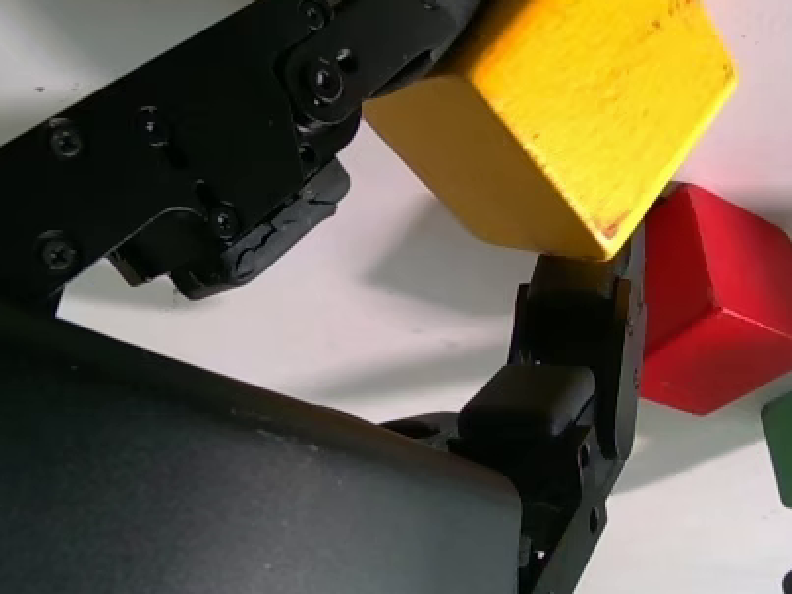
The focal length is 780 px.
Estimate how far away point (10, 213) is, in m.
0.070
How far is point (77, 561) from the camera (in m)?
0.055
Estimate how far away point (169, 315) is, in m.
0.281
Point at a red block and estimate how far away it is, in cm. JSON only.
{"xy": [720, 305], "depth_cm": 20.0}
